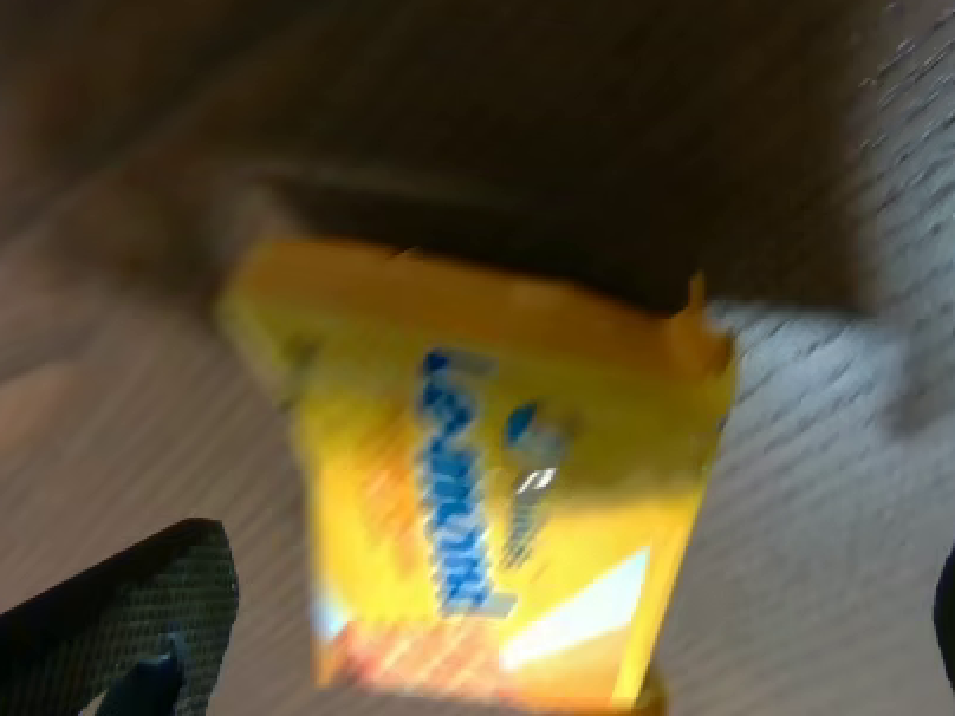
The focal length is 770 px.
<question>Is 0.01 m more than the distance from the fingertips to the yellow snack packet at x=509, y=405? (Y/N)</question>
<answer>N</answer>
